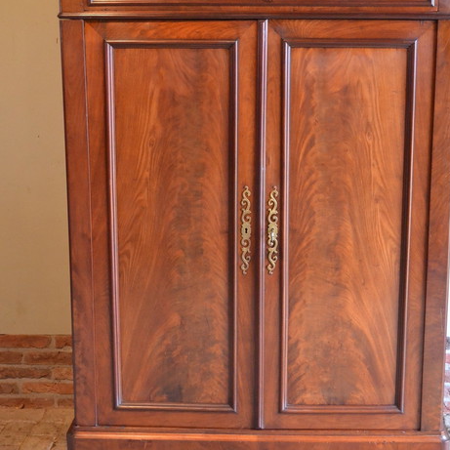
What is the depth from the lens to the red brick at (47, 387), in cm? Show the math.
Opposite edges: (21, 385), (73, 387)
Actual span parallel to the image plane ≈ 21.9 cm
Span in the image = √((73 − 21)² + (387 − 385)²) = 52 px
Focal length ≈ 670 px
Depth = focal length × actual span / span in the image = 670 × 21.9 / 52 = 282.2 cm
